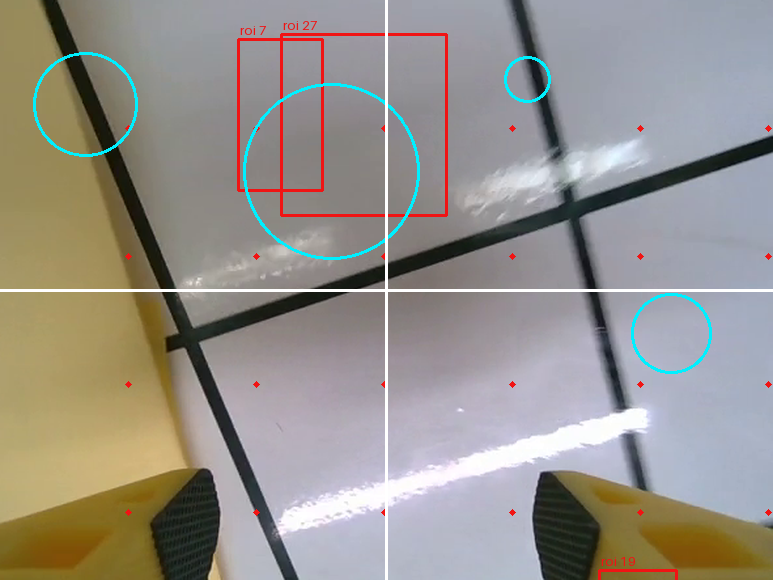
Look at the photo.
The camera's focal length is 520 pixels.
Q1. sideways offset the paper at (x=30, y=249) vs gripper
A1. 86 millimeters left, more or less.

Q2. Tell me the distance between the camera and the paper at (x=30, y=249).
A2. That's 128 millimeters.

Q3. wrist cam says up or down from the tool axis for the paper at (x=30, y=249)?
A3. Up.

